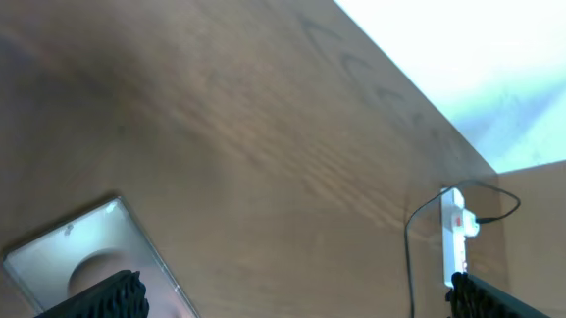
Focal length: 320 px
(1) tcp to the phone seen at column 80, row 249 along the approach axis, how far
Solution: 11.0 centimetres
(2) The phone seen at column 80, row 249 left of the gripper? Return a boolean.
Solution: true
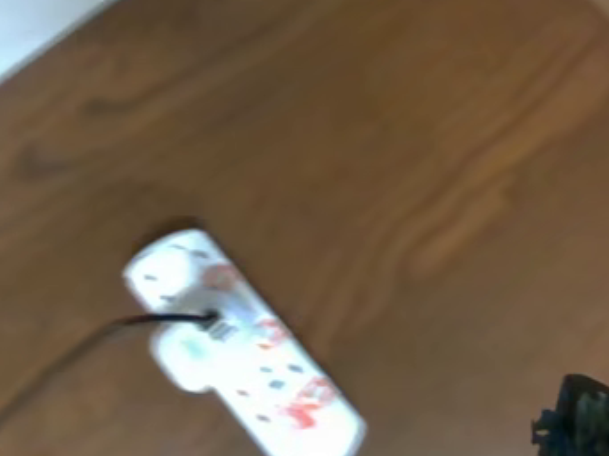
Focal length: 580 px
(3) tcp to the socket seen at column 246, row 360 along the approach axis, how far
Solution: 27.1 centimetres
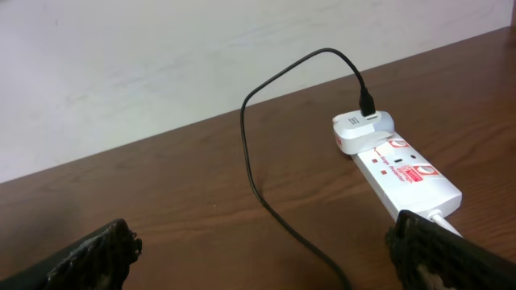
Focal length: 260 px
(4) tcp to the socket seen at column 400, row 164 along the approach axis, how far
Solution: 18.3 centimetres
